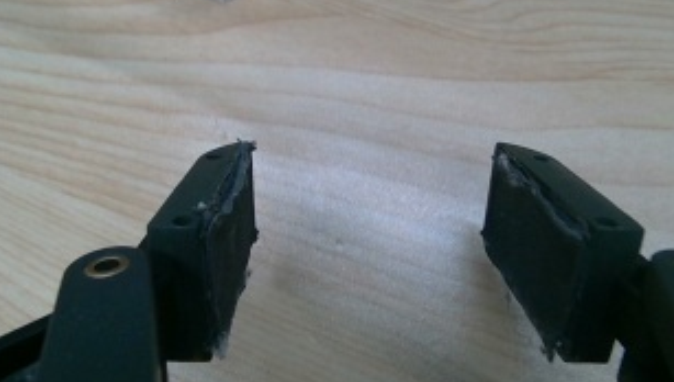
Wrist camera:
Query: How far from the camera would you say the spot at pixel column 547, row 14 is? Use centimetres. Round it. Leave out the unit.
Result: 14
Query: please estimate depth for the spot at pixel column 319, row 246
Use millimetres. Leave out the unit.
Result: 118
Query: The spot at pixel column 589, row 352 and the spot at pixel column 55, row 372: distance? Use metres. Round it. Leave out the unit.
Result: 0.07
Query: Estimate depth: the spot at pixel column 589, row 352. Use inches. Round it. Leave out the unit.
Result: 3
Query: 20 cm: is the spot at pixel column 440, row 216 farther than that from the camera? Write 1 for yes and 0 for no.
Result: 0
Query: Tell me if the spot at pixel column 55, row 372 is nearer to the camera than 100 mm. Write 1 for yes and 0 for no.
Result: 1
